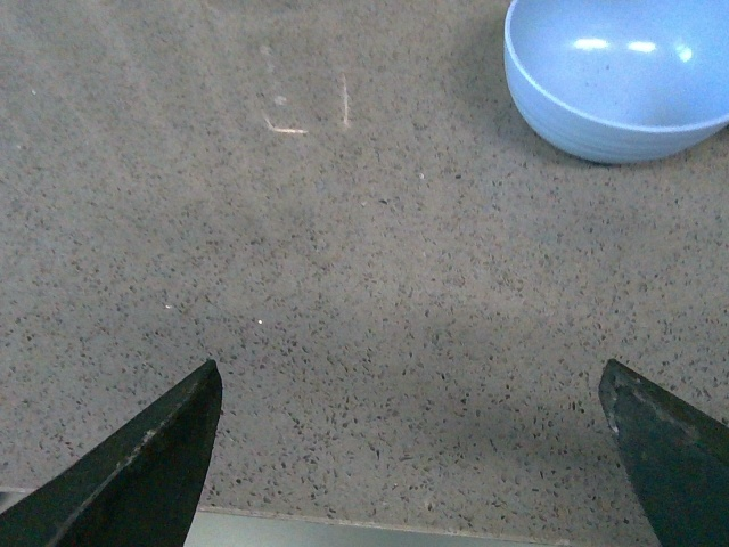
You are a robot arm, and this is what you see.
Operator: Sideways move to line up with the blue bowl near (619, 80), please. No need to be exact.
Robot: right: 15 centimeters
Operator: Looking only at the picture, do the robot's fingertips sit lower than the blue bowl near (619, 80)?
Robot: yes
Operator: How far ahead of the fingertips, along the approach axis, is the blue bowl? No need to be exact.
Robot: ~23 centimeters
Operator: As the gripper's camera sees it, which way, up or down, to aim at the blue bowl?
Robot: up
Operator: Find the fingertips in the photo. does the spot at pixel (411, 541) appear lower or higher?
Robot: lower
